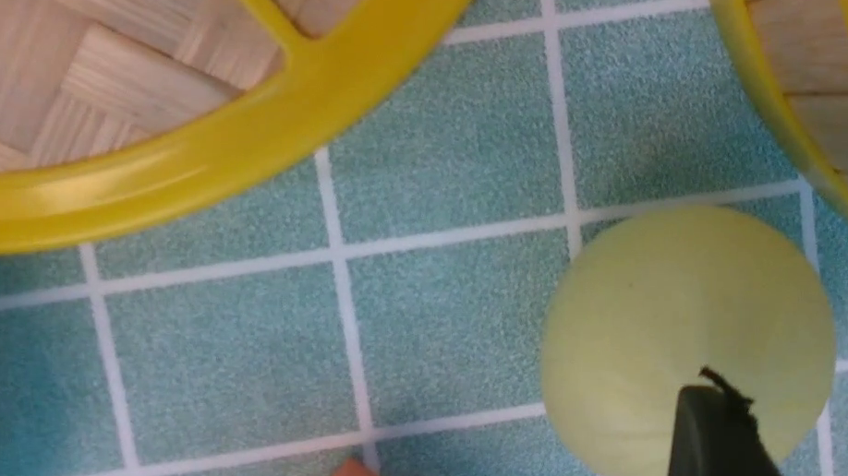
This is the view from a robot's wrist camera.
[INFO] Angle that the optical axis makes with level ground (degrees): 82 degrees
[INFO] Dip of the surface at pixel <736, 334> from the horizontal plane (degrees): 18 degrees
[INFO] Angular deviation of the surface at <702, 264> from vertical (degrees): 52 degrees
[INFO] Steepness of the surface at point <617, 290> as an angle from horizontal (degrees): 48 degrees
